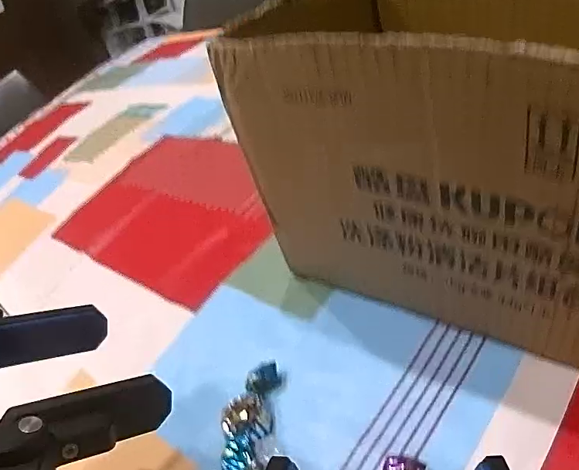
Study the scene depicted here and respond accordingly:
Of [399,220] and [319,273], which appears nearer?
[399,220]

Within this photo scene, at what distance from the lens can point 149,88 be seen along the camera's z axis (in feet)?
2.385

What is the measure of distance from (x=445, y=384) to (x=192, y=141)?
1.248 feet

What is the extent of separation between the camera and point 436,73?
0.458 feet

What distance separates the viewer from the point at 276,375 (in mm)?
236

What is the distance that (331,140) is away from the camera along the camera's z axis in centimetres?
19.0

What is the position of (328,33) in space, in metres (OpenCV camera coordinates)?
(0.018, -0.119, 0.262)

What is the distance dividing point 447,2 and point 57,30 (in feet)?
7.643

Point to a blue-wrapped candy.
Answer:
(248,417)

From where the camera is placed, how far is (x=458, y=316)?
0.220 meters

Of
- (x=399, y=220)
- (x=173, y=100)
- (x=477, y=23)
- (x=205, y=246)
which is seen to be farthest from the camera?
(x=173, y=100)

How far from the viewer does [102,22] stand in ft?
6.775

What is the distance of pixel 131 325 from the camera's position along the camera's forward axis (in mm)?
309

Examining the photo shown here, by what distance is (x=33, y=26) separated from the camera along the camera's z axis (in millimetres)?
1928

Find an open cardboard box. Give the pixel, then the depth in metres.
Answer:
(495, 210), 0.161 metres

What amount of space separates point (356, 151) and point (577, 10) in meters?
0.158

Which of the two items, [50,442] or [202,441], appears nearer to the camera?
[50,442]

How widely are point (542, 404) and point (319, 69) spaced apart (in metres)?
0.172

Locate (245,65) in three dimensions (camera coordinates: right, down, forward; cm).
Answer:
(-2.0, -7.0, 18.9)
